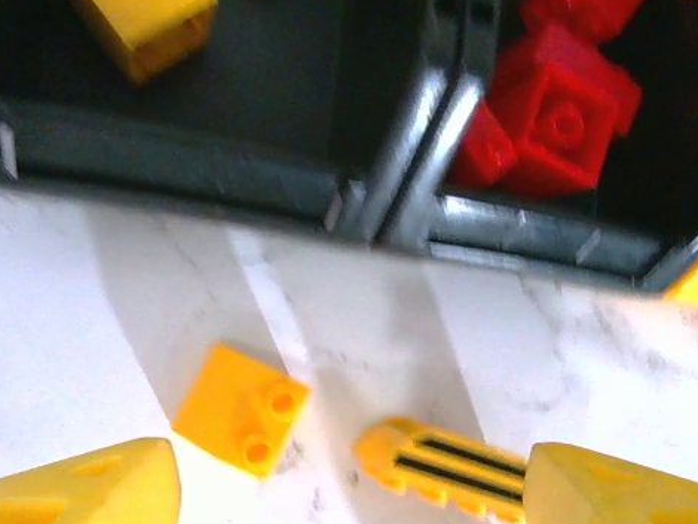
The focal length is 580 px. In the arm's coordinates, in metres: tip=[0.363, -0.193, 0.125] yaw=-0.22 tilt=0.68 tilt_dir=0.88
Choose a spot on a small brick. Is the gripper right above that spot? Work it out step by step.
Small brick: at (241, 407)
Spot straight below the gripper: (257, 410)
Error right in the image ≈ -0.003 m
Error up in the image ≈ 0.000 m
Image right, in the arm's axes = (cos(yaw), sin(yaw)) = (cos(-0.22), sin(-0.22)) = (0.976, -0.218)
Image up, in the arm's axes = (-sin(yaw), cos(yaw)) = (0.218, 0.976)
Move = error right * image right + error up * image up = -0.003 * (0.976, -0.218) + 0.000 * (0.218, 0.976) = (-0.003, 0.001) m
New position = tip + move = (0.363, -0.193) + (-0.003, 0.001) = (0.360, -0.192) m
Distance to move = sqrt((-0.003)^2 + 0.001^2) = 0.003 m
Lined up (within 0.02 m)? 0.003 < 0.02, so yes
